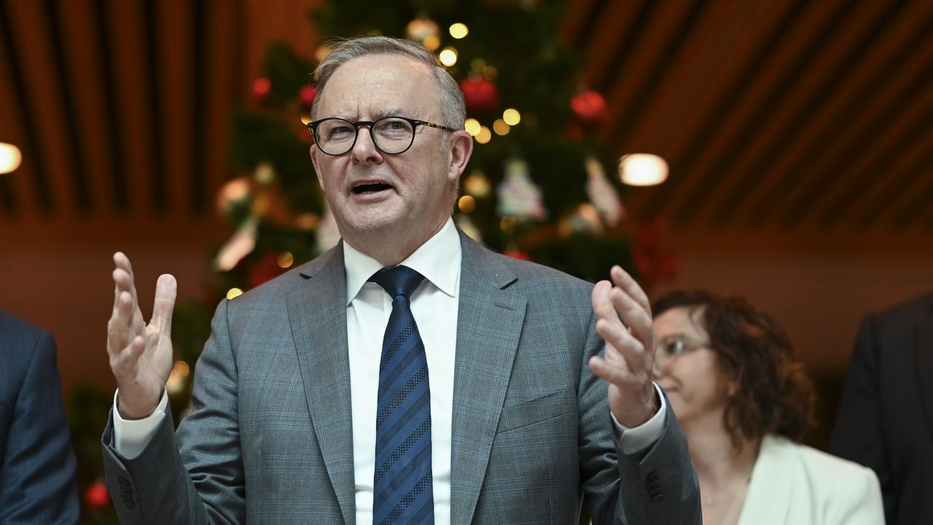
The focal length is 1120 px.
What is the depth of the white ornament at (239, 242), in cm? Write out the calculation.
Opposite edges: (259, 217), (216, 269)
Real span ≈ 24.4 cm
Span in the image = √((259 - 216)² + (269 - 217)²) = 67 px
Distance = focal length × real span / span in the image = 1120 × 24.4 / 67 = 407.9 cm
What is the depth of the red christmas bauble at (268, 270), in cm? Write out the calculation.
Opposite edges: (248, 286), (281, 267)
Real span ≈ 13.0 cm
Span in the image = √((281 - 248)² + (286 - 267)²) = 38 px
Distance = focal length × real span / span in the image = 1120 × 13.0 / 38 = 383.2 cm
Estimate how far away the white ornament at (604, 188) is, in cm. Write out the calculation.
Opposite edges: (586, 159), (621, 220)
Real span ≈ 24.7 cm
Span in the image = √((621 - 586)² + (220 - 159)²) = 70 px
Distance = focal length × real span / span in the image = 1120 × 24.7 / 70 = 395.2 cm
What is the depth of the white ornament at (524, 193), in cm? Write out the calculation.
Opposite edges: (520, 158), (520, 220)
Real span ≈ 20.7 cm
Span in the image = 220 - 158 = 62 px
Distance = focal length × real span / span in the image = 1120 × 20.7 / 62 = 373.9 cm
